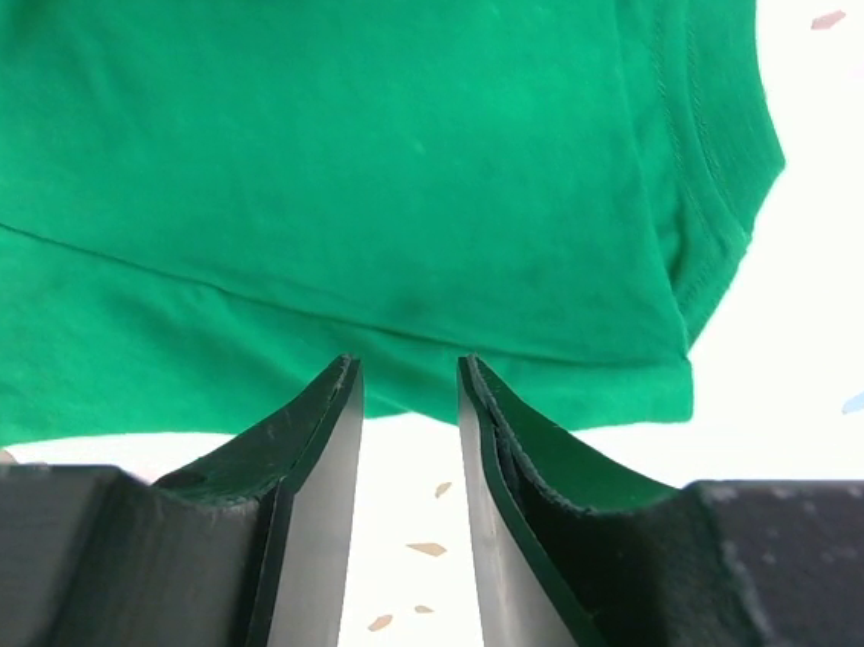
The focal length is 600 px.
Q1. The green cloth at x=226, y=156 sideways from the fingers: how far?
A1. 46 mm to the left

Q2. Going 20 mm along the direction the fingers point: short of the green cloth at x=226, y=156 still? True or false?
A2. True

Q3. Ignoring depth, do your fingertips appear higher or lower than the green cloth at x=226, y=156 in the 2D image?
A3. Lower

